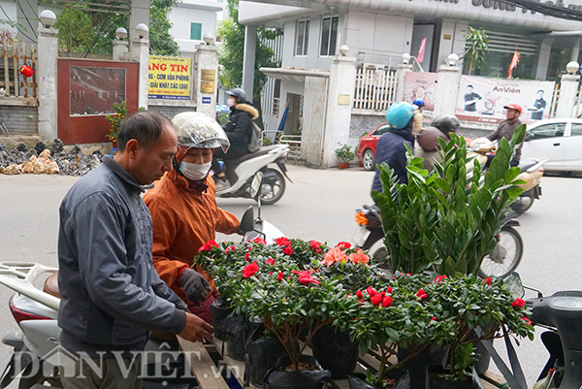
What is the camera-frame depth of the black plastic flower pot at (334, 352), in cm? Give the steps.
Edge pixels: (317, 331), (353, 372)
Actual span across the view ≈ 21.3 cm
Apparent span = √((353 - 317)² + (372 - 331)²) = 55 px
Focal length ≈ 580 px
Distance = focal length · actual span / apparent span = 580 · 21.3 / 55 = 224.6 cm
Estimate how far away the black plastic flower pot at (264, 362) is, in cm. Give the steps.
Edge pixels: (262, 337), (262, 386)
Actual span across the view ≈ 18.8 cm
Apparent span = 386 - 337 = 49 px
Distance = focal length · actual span / apparent span = 580 · 18.8 / 49 = 222.5 cm
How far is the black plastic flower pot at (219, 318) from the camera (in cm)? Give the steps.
Edge pixels: (222, 301), (215, 337)
Actual span across the view ≈ 15.6 cm
Apparent span = √((222 - 215)² + (337 - 301)²) = 37 px
Distance = focal length · actual span / apparent span = 580 · 15.6 / 37 = 244.5 cm
